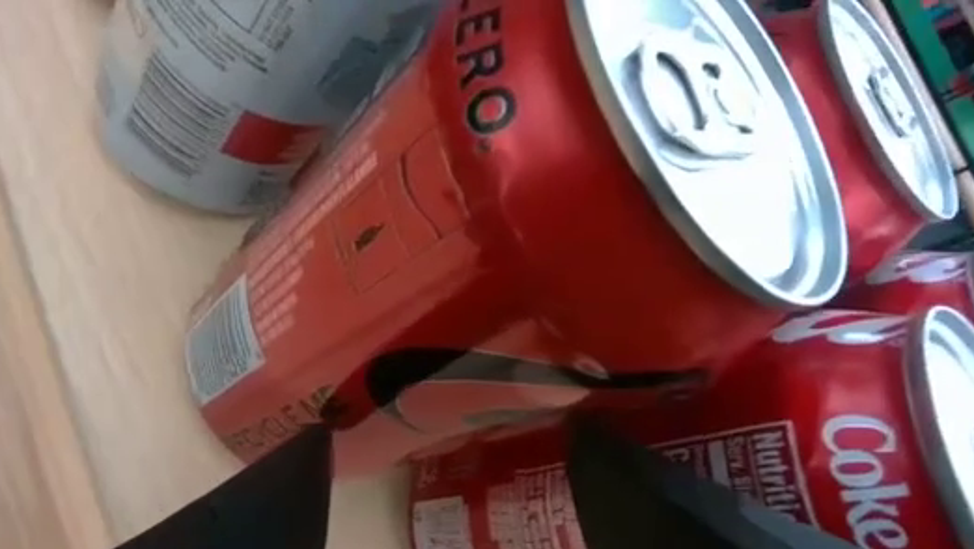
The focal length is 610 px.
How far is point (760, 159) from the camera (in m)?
0.083
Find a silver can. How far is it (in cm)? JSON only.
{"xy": [224, 150], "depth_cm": 13.8}
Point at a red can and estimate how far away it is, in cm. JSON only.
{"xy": [920, 281], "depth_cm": 13.4}
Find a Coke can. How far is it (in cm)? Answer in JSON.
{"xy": [510, 262], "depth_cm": 7.8}
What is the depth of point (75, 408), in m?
0.135
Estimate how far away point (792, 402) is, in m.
0.097
